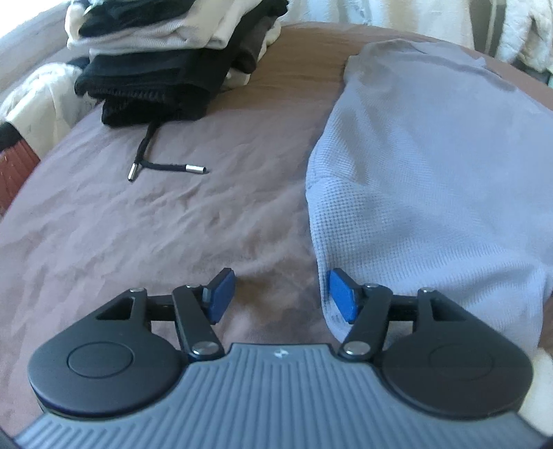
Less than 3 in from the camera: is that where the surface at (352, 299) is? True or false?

False

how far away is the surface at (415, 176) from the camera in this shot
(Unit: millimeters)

209 mm

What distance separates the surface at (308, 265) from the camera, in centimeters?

17.4 cm

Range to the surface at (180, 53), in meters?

0.240 m

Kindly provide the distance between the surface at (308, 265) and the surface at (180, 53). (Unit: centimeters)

27.5 cm

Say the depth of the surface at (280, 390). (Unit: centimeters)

5.0 cm

